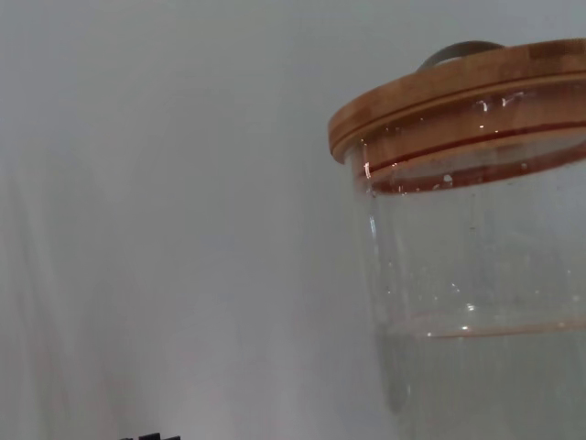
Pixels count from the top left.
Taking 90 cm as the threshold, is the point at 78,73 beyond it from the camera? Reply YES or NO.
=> NO
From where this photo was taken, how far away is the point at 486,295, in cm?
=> The camera is 25.2 cm from the point at 486,295.
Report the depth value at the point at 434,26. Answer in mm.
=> Around 377 mm.
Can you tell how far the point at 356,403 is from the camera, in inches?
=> Estimated at 15.4 in.
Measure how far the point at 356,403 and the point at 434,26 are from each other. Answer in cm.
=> Best guess: 26.5 cm.
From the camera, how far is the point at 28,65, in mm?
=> Somewhere near 461 mm.
